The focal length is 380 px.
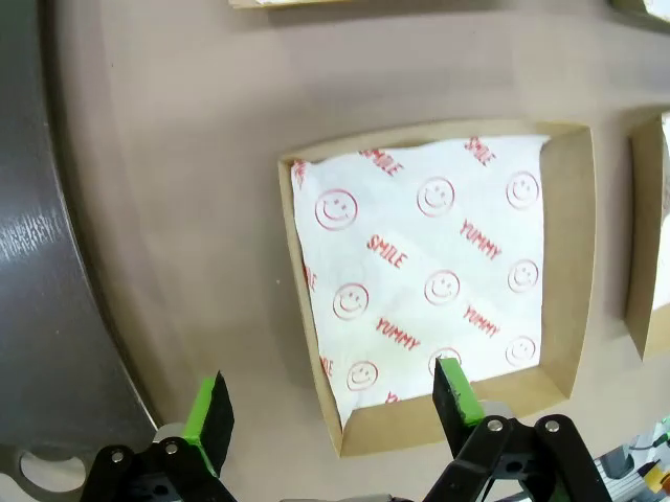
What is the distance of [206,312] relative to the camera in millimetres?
178

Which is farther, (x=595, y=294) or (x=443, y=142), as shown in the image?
(x=595, y=294)

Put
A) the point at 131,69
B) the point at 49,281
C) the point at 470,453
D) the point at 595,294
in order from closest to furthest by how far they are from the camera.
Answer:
the point at 470,453 < the point at 131,69 < the point at 49,281 < the point at 595,294

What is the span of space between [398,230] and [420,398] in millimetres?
94

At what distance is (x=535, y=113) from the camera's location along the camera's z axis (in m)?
0.157

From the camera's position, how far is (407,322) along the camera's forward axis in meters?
0.185

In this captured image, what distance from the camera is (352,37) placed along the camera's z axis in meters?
0.145

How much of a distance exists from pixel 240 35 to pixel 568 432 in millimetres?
188

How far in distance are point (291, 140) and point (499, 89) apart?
3.92 inches

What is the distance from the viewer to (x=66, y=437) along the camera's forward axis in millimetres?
198

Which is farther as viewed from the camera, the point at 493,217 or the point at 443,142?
the point at 493,217

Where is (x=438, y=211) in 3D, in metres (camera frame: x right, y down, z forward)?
(0.048, -0.020, 0.168)

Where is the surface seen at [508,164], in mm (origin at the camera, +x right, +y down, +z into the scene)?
(82, -43, 163)

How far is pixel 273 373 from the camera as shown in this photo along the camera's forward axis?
19.0cm

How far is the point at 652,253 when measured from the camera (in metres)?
0.153

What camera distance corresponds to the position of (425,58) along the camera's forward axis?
149mm

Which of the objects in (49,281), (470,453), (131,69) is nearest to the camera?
(470,453)

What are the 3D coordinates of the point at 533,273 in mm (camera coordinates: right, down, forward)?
(105, 9, 181)

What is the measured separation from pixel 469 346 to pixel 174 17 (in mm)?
220

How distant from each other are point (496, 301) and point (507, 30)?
0.137 m

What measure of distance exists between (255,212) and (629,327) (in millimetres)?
236

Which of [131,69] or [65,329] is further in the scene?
[65,329]

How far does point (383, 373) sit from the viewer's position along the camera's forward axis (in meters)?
0.193
